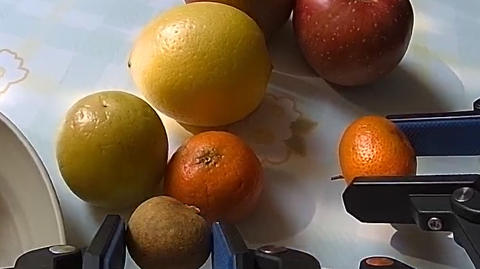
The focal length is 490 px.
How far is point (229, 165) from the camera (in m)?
0.184
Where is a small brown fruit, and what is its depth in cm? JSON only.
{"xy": [168, 237], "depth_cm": 14.4}
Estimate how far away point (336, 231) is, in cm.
20.2
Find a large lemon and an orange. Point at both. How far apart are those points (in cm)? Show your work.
Large lemon: pixel (201, 66), depth ≈ 20.0 cm
Orange: pixel (216, 172), depth ≈ 18.3 cm
Difference in the image plane ≈ 4.2 cm
Depth difference = 20.0 - 18.3 = 1.7 cm
Total distance = √(difference in the image plane² + depth difference²) = √(4.2² + 1.7²) = 4.5 cm
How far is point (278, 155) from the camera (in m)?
0.226
